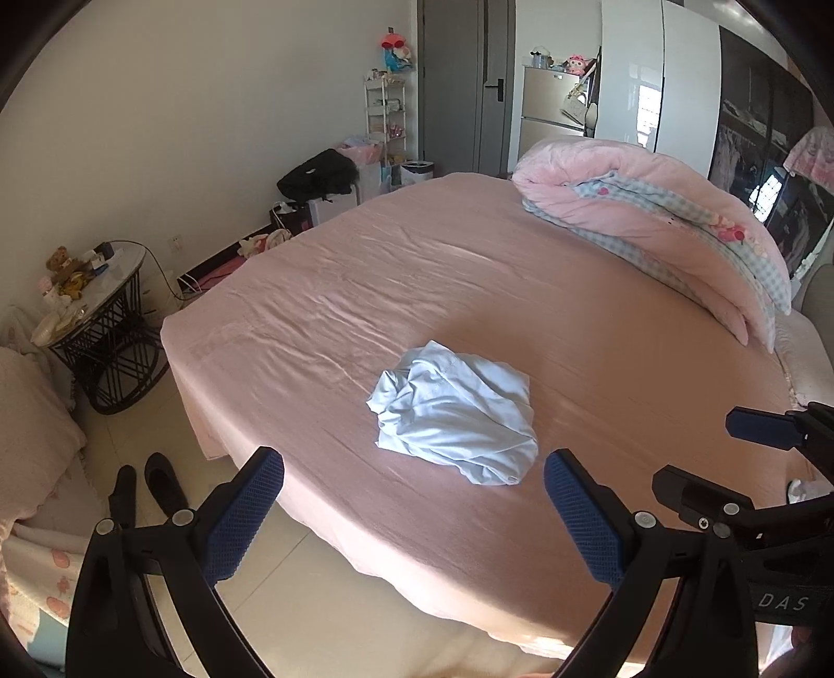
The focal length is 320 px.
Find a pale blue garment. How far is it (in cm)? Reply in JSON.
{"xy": [454, 418], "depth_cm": 35.2}
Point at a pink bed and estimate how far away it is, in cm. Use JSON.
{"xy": [600, 324], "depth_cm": 56.1}
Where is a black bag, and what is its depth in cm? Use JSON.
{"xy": [318, 172], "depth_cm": 172.1}
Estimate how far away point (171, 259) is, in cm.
131.4
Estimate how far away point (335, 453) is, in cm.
36.2
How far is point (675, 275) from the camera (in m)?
0.656
